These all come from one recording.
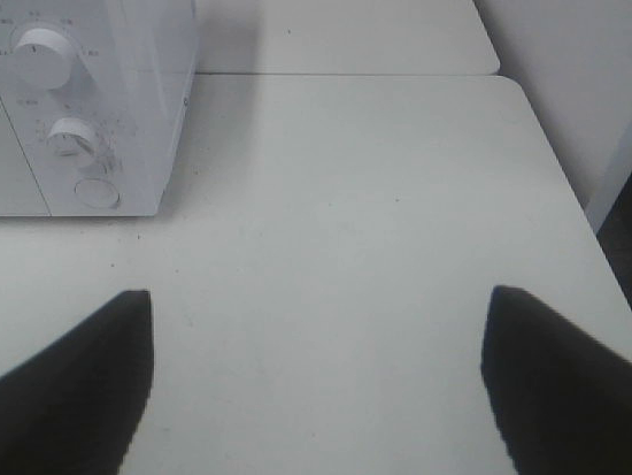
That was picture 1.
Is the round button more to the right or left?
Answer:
left
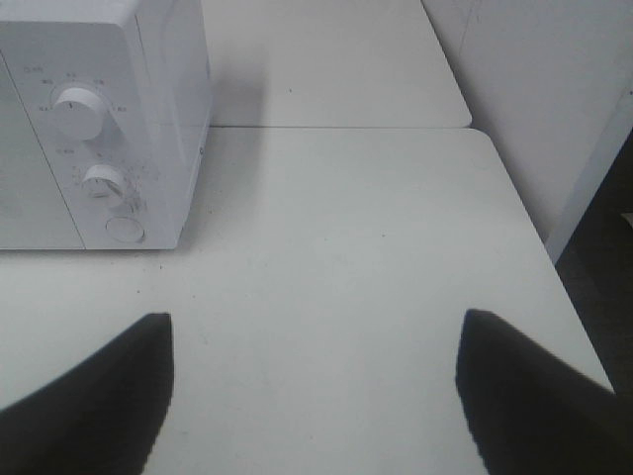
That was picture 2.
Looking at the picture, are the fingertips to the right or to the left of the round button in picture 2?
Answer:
right
